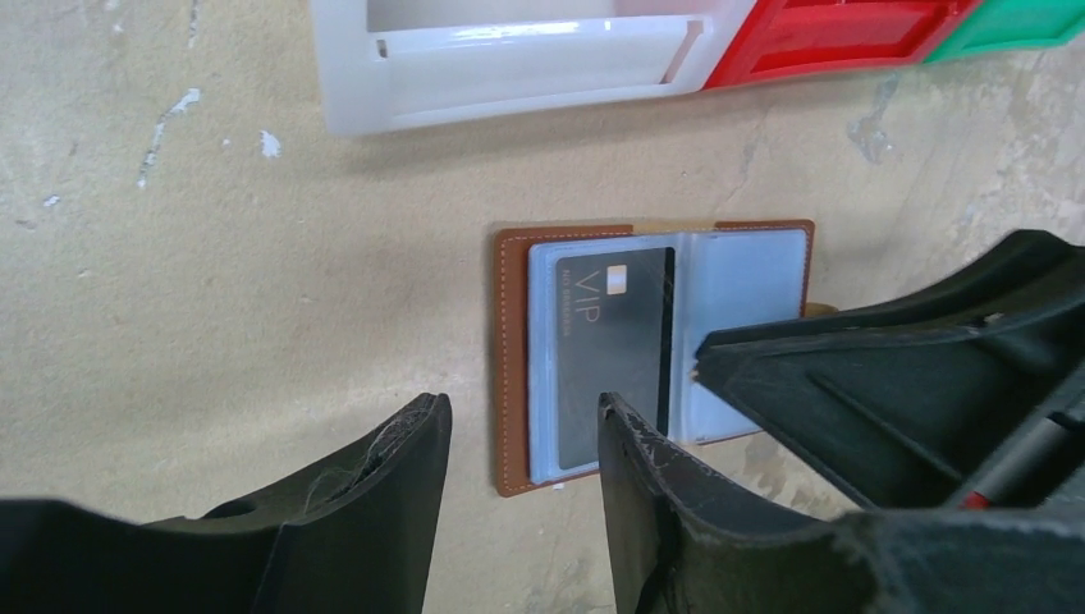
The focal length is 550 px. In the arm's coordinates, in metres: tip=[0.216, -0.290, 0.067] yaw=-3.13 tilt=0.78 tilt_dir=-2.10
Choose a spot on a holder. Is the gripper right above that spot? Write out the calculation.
Holder: pixel (514, 371)
Spot straight below the gripper: (456, 355)
Gap right in the image ≈ 0.022 m
Gap up in the image ≈ -0.007 m
Image right, in the arm's axes = (cos(yaw), sin(yaw)) = (cos(-3.13), sin(-3.13)) = (-1.000, -0.012)
Image up, in the arm's axes = (-sin(yaw), cos(yaw)) = (0.012, -1.000)
Move = gap right × image right + gap up × image up = 0.022 × (-1.000, -0.012) + (-0.007) × (0.012, -1.000) = (-0.022, 0.007) m
Target = tip + move = (0.216, -0.290) + (-0.022, 0.007) = (0.194, -0.283) m
Length of the move = √((-0.022)² + 0.007²) = 0.023 m
Lined up (within 0.02 m)? 0.023 ≥ 0.02, so no
